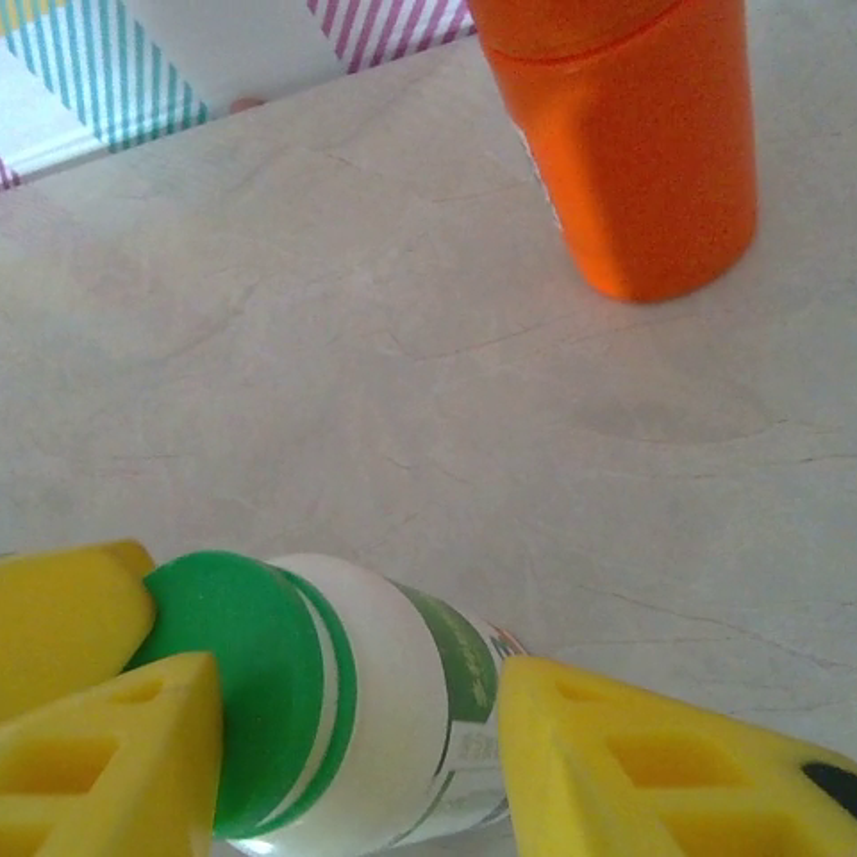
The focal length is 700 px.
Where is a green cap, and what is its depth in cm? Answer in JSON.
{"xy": [231, 606], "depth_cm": 9.9}
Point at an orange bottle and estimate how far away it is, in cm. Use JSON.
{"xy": [627, 93], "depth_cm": 14.3}
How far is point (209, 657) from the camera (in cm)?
8.8
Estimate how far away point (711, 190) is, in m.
0.170
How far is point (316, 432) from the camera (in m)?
0.250
